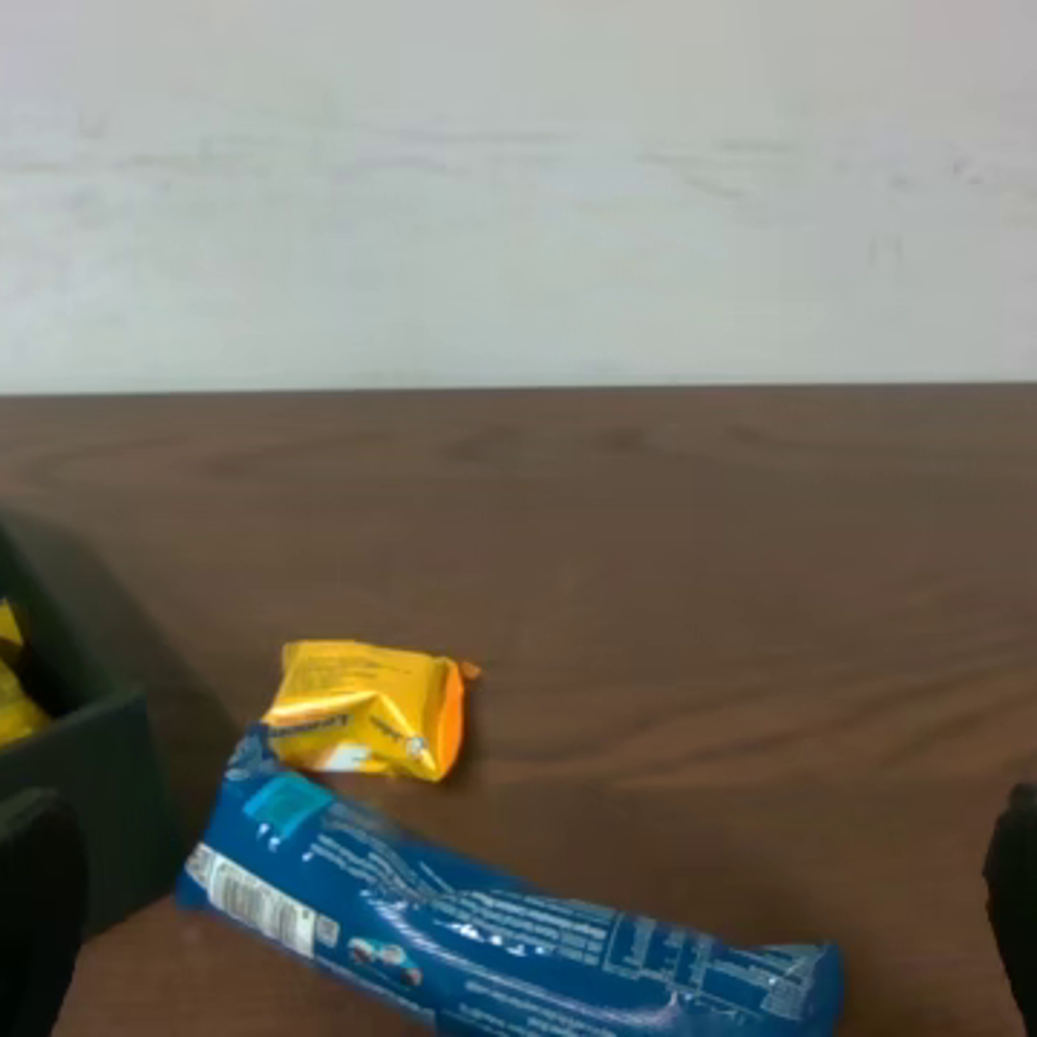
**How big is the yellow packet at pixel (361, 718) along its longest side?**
I'd put the yellow packet at pixel (361, 718) at 2.4 inches.

